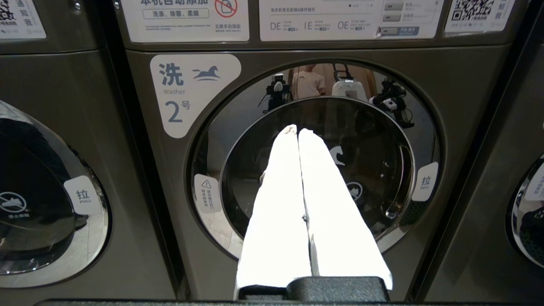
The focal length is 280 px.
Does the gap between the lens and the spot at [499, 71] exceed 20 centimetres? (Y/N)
Y
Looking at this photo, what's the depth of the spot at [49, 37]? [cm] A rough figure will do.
It's about 43 centimetres away.
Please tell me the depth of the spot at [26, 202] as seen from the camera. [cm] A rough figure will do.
Estimated at 60 centimetres.
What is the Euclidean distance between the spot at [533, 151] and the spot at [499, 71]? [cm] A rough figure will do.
My estimate is 19 centimetres.
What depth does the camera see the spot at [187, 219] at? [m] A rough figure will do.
Estimated at 0.63 metres.
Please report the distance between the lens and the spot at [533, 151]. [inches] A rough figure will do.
22 inches from the camera.
